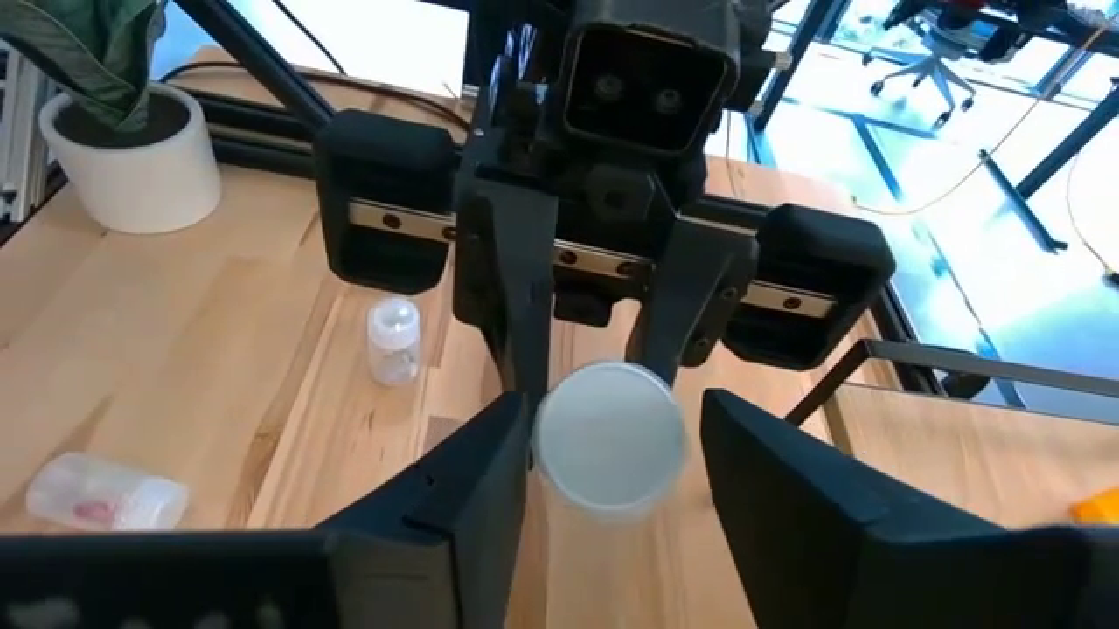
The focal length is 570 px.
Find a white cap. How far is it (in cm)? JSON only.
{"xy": [607, 437], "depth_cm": 10.4}
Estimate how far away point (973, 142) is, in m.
3.16
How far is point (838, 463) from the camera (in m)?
0.07
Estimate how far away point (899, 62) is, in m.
3.28
